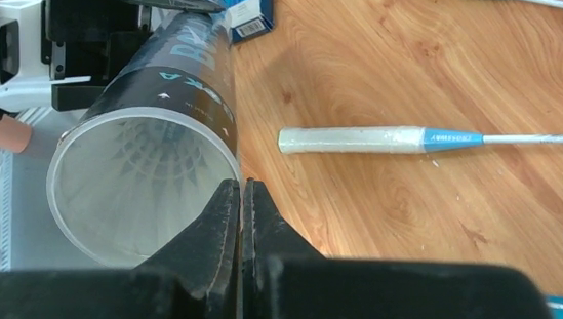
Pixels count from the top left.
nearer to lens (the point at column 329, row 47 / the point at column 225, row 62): the point at column 225, row 62
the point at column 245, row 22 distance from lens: 59 centimeters
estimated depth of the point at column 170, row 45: 22 centimeters
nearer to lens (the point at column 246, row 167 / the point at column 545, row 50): the point at column 545, row 50
